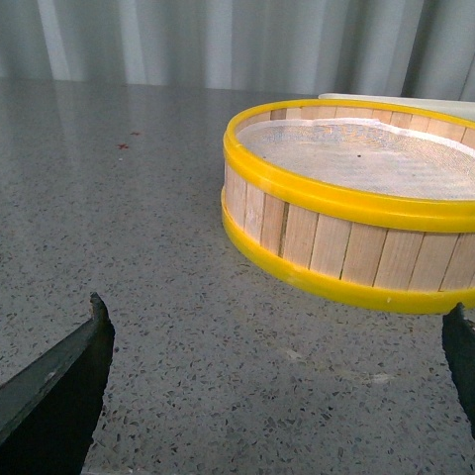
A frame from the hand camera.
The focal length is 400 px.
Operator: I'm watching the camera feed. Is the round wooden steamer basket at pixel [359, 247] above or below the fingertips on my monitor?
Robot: above
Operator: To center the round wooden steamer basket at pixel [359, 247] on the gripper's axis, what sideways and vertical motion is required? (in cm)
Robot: right 5.4 cm / down 3.5 cm
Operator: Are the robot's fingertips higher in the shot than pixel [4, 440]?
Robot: yes
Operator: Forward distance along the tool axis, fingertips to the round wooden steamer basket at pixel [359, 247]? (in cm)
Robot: 9.8 cm
